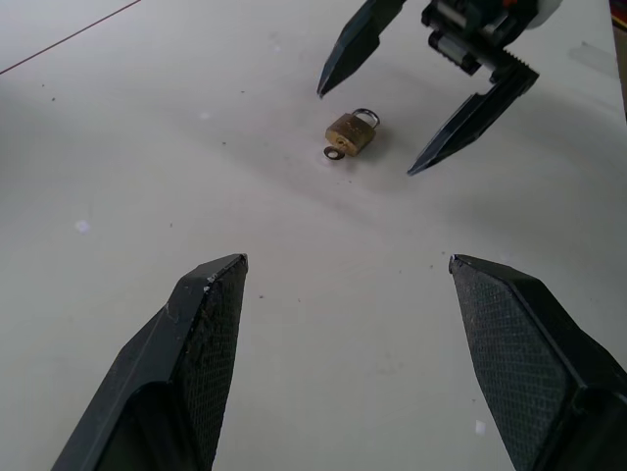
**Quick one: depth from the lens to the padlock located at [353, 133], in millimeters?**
About 237 millimeters

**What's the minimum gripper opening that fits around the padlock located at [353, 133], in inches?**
About 1 inch

